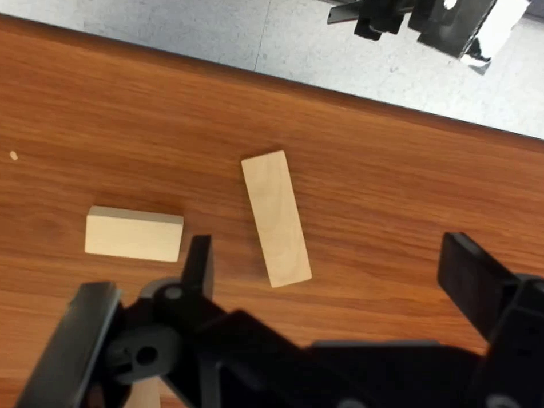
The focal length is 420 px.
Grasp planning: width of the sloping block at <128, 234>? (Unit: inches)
1.2 inches

